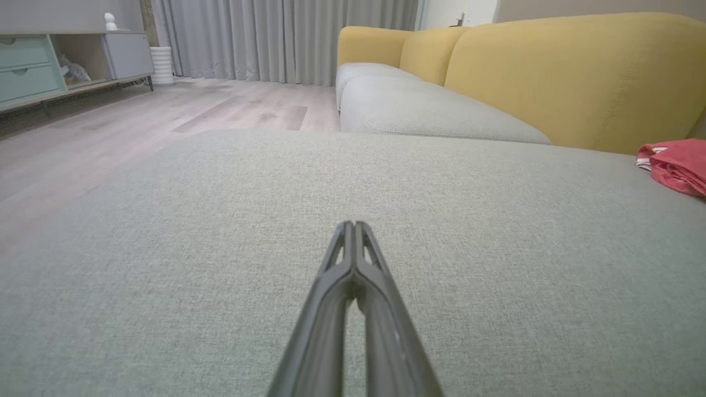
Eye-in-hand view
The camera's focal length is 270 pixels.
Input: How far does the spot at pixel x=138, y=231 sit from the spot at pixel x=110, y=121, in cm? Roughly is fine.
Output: roughly 201 centimetres
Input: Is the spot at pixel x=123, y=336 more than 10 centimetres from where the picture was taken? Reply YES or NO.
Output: YES
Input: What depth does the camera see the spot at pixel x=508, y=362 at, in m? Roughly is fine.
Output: roughly 0.16 metres
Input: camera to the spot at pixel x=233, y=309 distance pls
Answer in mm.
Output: roughly 174 millimetres
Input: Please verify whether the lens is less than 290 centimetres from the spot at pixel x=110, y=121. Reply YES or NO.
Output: YES
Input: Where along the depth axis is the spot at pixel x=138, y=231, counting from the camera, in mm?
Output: roughly 222 millimetres
